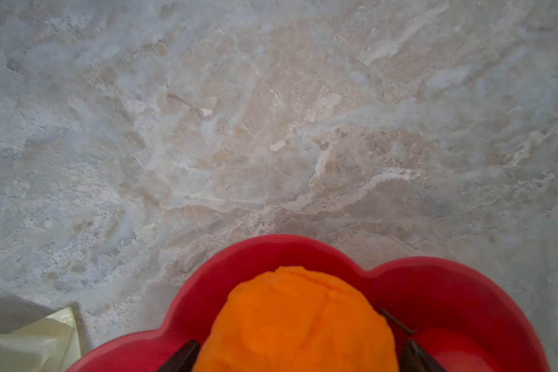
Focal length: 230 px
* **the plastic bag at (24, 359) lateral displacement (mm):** left by 159
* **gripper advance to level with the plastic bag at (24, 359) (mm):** 20
